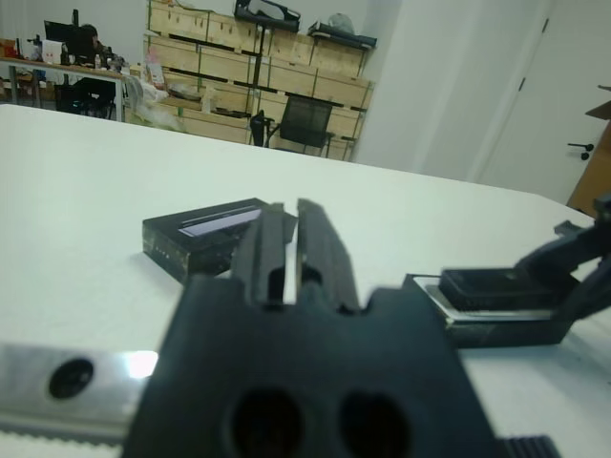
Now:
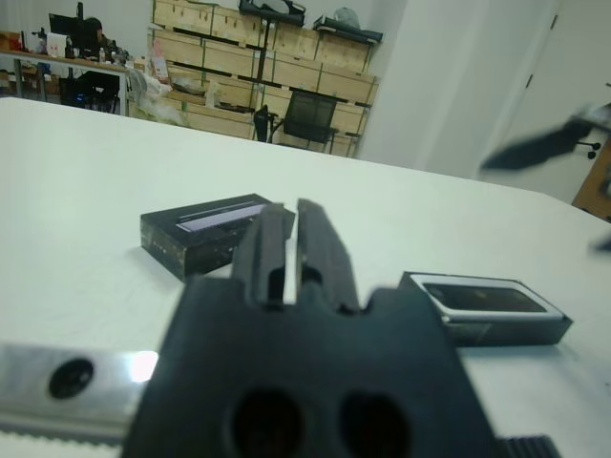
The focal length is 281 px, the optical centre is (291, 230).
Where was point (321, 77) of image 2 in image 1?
[316, 82]
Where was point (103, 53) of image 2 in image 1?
[99, 60]
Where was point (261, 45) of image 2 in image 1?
[256, 51]
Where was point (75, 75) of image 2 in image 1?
[71, 82]
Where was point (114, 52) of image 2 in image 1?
[109, 59]
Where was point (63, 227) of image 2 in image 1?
[64, 234]
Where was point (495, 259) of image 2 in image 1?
[494, 260]
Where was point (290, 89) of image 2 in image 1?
[286, 94]
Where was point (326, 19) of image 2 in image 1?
[321, 25]
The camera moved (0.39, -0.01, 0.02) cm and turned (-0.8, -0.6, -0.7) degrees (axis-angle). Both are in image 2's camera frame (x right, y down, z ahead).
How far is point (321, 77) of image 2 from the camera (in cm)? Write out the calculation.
In image 1: (316, 82)
Lens distortion: small
Corrected for the turn = (316, 82) rotated by (0.8, 0.6, 0.7) degrees = (321, 77)
Parallax in x = 321 - 321 = 0 px, too small to triangulate
Estimated depth: about 288.8 cm
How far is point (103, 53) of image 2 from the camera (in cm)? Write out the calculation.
In image 1: (99, 60)
Lens distortion: small
Corrected for the turn = (99, 60) rotated by (0.8, 0.6, 0.7) degrees = (104, 53)
Parallax in x = 104 - 103 = 1 px, too small to triangulate
Estimated depth: about 270.5 cm
